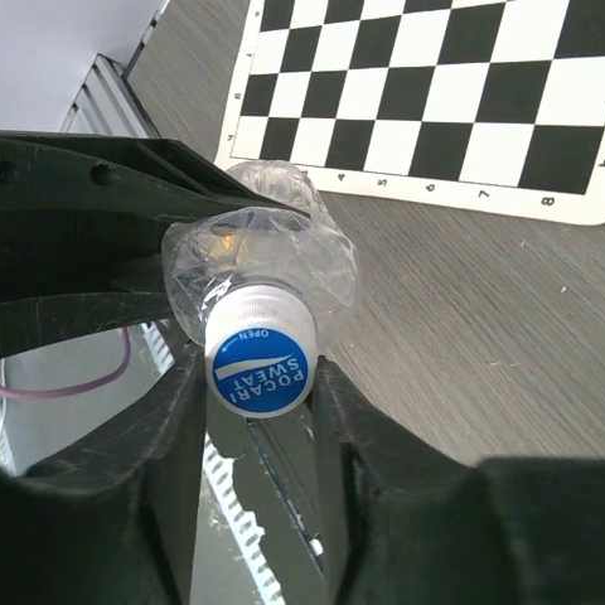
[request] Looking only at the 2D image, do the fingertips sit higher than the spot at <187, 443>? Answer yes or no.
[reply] yes
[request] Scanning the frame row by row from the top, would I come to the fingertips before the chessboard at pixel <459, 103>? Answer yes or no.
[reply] no
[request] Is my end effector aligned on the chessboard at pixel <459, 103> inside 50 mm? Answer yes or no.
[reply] no
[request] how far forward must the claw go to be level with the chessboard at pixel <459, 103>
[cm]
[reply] 23.3 cm
